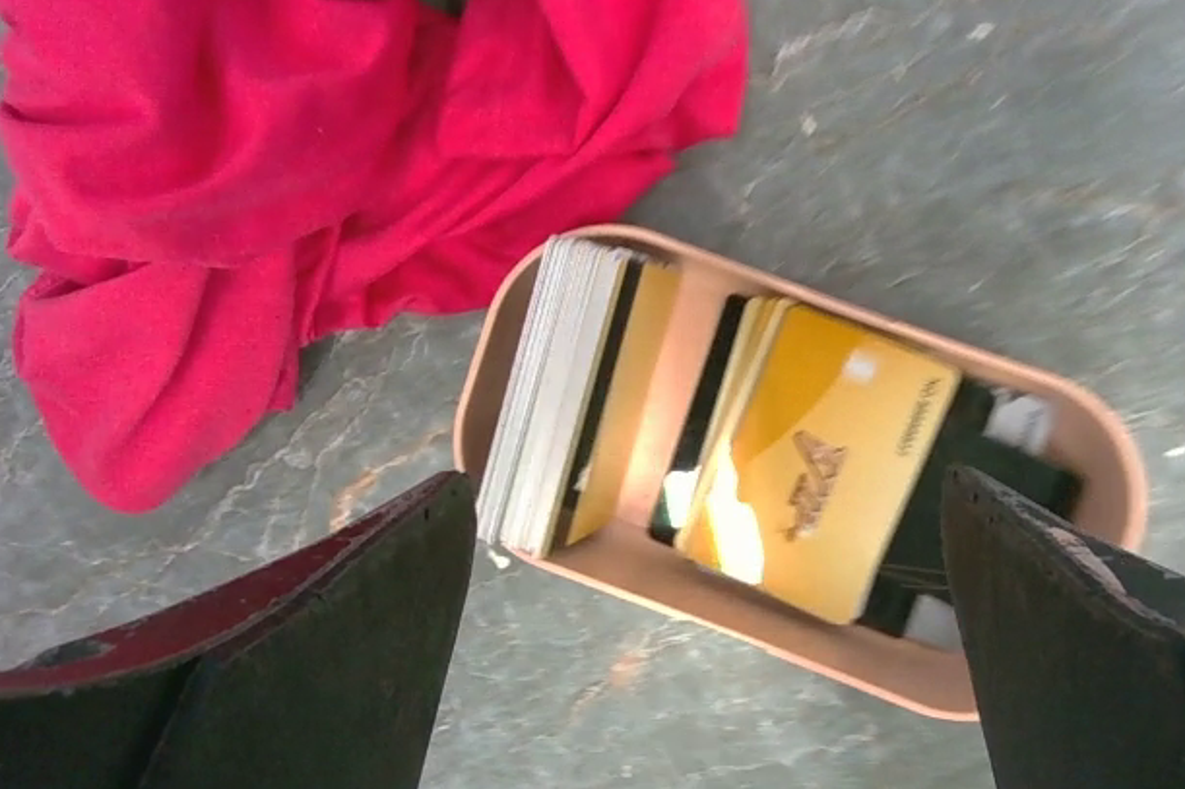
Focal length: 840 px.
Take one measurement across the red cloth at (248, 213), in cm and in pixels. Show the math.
Physical span ≈ 16.6 cm
Endpoints: (10, 213), (623, 213)
Apparent span = 623 - 10 = 613 px
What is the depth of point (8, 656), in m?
0.314
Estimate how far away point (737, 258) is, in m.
0.272
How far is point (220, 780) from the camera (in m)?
0.071
